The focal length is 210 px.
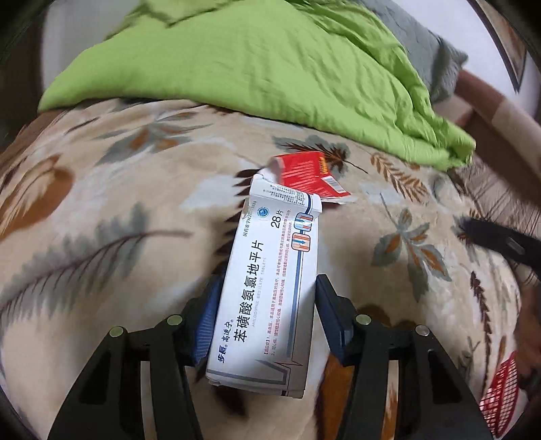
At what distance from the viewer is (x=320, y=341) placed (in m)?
0.125

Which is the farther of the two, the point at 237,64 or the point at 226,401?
the point at 237,64

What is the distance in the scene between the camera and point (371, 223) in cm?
22.7

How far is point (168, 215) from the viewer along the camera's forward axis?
0.486 feet

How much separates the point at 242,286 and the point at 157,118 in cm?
28.9

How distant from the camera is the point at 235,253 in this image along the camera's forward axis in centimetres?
11.9

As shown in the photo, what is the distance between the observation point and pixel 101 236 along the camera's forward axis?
0.409 ft

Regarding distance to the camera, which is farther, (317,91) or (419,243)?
(317,91)

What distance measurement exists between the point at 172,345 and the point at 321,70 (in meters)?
0.522

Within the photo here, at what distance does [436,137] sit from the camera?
455 mm

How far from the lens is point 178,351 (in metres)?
0.061

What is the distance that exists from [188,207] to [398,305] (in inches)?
8.21

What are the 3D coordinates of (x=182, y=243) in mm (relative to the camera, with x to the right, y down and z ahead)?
(-63, 13, 141)

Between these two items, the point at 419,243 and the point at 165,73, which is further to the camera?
the point at 165,73

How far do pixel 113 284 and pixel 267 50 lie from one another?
444 millimetres

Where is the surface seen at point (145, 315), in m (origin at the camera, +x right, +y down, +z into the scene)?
(-0.076, 0.055, 0.103)

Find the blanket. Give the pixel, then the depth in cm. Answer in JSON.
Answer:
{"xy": [112, 189], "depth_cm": 15.1}

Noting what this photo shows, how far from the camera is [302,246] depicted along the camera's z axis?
0.128m
